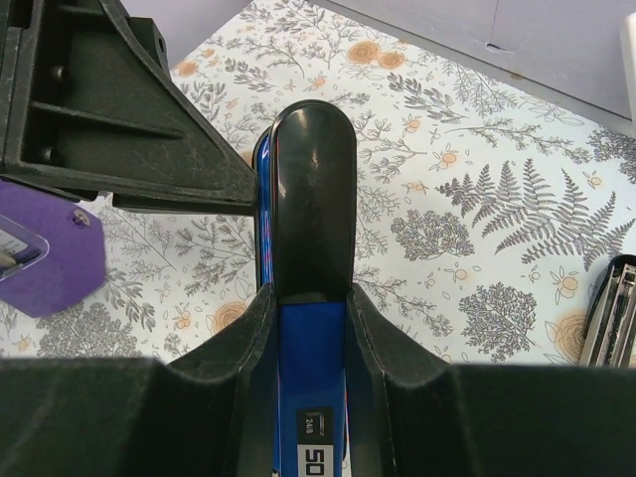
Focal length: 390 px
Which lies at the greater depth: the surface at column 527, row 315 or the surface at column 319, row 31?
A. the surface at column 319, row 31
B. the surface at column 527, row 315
A. the surface at column 319, row 31
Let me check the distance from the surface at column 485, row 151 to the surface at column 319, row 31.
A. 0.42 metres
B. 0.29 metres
B. 0.29 metres
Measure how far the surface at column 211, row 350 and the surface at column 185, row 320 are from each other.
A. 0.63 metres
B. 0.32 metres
B. 0.32 metres
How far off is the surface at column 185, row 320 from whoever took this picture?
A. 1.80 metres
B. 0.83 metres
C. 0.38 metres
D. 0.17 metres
C. 0.38 metres
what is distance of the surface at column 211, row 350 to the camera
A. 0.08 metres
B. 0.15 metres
A. 0.08 metres
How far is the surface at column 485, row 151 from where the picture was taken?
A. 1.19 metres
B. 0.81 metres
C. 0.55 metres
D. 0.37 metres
D. 0.37 metres
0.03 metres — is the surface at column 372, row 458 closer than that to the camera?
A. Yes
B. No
B. No
